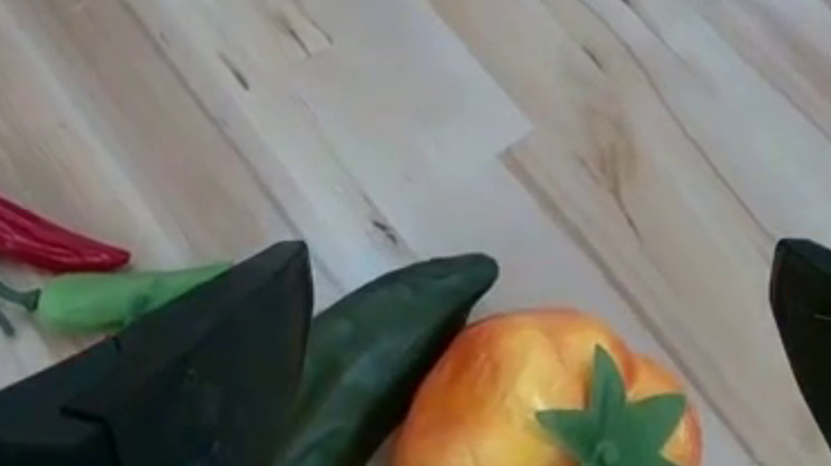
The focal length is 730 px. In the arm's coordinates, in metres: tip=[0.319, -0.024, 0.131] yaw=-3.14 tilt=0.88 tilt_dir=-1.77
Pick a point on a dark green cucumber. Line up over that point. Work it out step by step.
Dark green cucumber: at (383, 334)
Going straight down, the gripper lands at: (434, 389)
Error right in the image ≈ -0.013 m
Error up in the image ≈ 0.018 m
Image right, in the arm's axes = (cos(yaw), sin(yaw)) = (cos(-3.14), sin(-3.14)) = (-1.000, -0.002)
Image up, in the arm's axes = (-sin(yaw), cos(yaw)) = (0.002, -1.000)
Move = error right · image right + error up · image up = -0.013 · (-1.000, -0.002) + 0.018 · (0.002, -1.000) = (0.013, -0.018) m
Target = tip + move = (0.319, -0.024) + (0.013, -0.018) = (0.332, -0.042) m
Distance to move = √(0.013² + (-0.018)²) = 0.022 m
Lined up before the move (within 0.02 m)? 0.022 ≥ 0.02, so no
